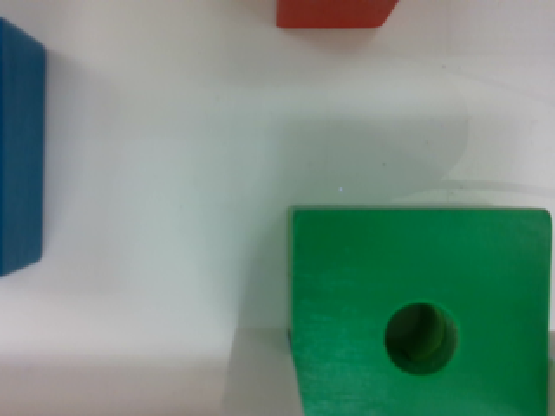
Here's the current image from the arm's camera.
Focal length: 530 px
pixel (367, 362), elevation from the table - 3 centimeters
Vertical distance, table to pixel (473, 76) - 0 centimeters
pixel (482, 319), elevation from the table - 3 centimeters
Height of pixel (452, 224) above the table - 3 centimeters
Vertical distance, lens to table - 15 centimeters
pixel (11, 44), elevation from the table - 2 centimeters
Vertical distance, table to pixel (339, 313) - 3 centimeters
